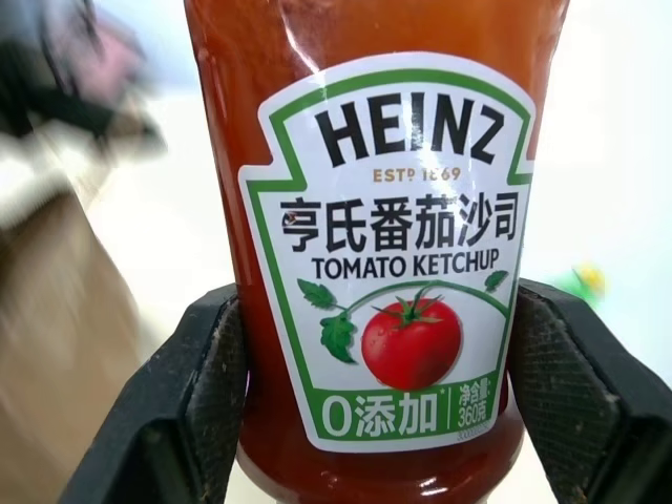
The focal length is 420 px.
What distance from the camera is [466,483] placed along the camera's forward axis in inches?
3.12

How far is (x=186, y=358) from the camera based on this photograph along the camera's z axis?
6.5 cm

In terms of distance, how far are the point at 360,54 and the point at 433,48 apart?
0.011 meters

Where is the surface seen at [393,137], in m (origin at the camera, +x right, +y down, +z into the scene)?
(0.010, -0.018, 0.063)

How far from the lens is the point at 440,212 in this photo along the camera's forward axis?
67 mm

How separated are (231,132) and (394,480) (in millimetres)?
69

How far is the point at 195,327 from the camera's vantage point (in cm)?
7.4

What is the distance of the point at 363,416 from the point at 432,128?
0.051 meters

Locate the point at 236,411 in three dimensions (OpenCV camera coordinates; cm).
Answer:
(-1.7, 2.9, 7.6)

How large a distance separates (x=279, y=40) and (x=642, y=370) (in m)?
0.073

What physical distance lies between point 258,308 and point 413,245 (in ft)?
0.096

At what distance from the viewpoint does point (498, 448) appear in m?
0.083

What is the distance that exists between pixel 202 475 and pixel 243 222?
4.0cm

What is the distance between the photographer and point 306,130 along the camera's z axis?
6.3 centimetres

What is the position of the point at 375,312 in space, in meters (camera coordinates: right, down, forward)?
(0.008, 0.010, 0.070)

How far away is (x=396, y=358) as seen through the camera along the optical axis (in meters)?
0.072

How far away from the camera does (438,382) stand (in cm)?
7.4

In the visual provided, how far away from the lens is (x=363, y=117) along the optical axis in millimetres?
63
